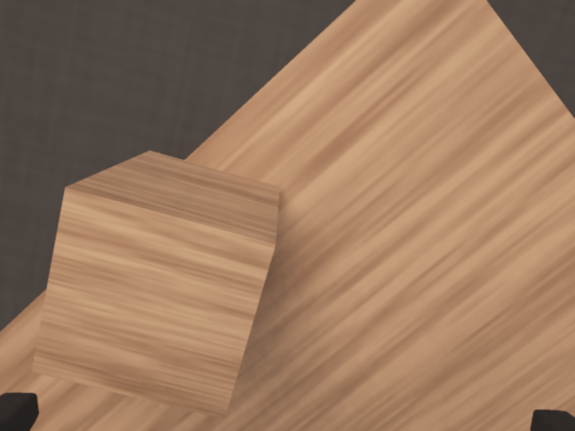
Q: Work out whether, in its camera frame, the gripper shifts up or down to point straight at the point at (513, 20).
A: Up
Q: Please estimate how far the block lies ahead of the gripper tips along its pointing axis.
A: Approximately 4 cm
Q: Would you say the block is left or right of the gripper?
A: Left
